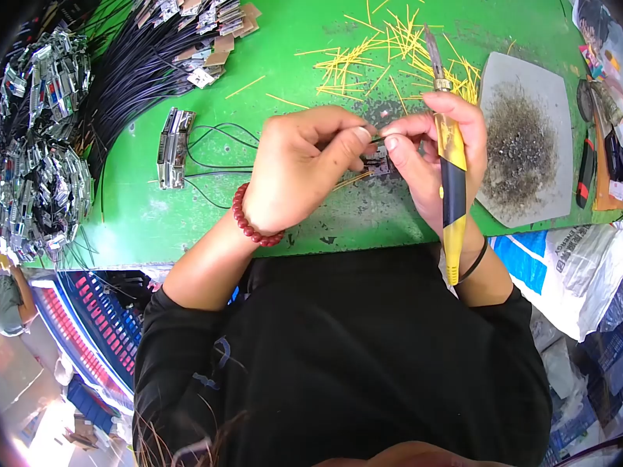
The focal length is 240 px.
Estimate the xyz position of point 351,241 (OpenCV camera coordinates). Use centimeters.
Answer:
(4.9, 1.0, 29.2)

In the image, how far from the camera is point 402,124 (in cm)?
15.6

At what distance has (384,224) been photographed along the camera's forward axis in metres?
0.283

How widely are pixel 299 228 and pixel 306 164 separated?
0.141 metres

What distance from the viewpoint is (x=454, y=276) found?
16.3cm

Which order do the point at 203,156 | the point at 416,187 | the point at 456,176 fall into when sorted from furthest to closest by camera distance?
the point at 203,156, the point at 416,187, the point at 456,176

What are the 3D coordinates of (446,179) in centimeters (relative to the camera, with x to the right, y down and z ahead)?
(9.5, -3.9, 14.7)

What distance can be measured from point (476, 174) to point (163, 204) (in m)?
0.354

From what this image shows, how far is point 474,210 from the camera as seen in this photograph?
0.269 metres

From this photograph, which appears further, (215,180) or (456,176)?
(215,180)

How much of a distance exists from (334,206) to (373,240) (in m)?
0.066

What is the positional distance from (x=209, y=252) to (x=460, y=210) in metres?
0.217

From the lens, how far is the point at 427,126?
0.496 feet

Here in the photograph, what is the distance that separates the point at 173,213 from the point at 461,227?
330 millimetres

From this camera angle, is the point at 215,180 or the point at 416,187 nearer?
the point at 416,187

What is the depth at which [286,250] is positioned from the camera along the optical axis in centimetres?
30.1

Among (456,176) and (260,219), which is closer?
(456,176)

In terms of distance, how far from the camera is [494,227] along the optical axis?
0.896 ft

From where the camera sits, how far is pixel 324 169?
0.160 m

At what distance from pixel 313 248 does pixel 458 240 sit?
0.590ft

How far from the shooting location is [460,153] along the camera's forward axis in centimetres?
13.5

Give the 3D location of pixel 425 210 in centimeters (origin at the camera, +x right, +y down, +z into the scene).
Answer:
(9.2, -1.9, 17.9)

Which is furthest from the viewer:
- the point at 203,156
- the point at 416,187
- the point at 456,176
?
the point at 203,156
